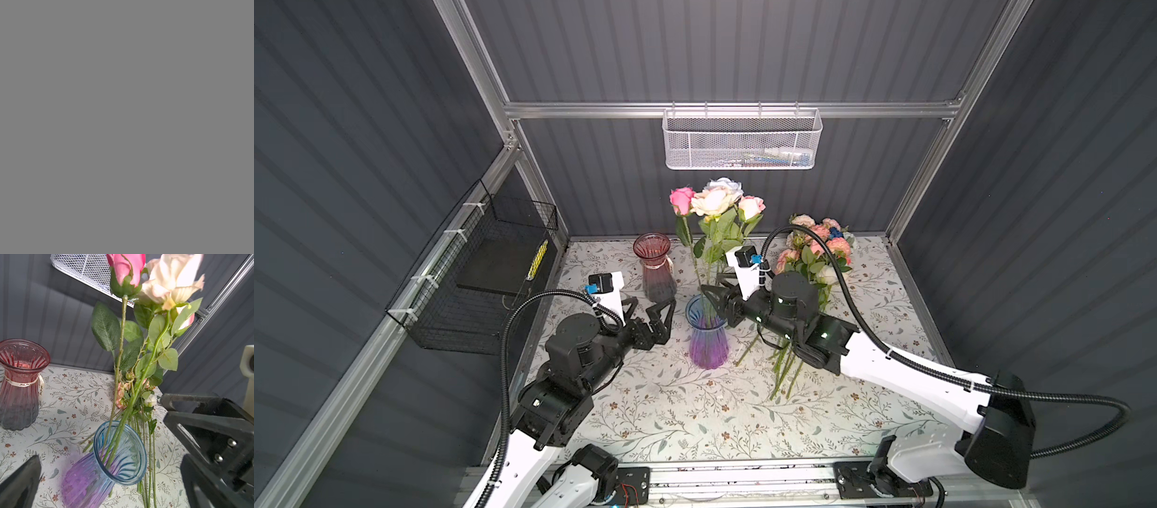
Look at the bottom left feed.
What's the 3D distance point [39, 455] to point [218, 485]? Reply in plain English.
Somewhere around 41.4 cm.
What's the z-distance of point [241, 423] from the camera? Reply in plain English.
15.6 cm.
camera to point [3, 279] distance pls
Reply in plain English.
Depth: 37.6 cm.
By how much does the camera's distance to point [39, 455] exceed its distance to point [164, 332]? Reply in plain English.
About 12.7 cm.
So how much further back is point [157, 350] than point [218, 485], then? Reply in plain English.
It's 17.4 cm deeper.
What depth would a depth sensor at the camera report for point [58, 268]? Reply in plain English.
That's 32.4 cm.
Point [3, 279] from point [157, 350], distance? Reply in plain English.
Approximately 48.7 cm.
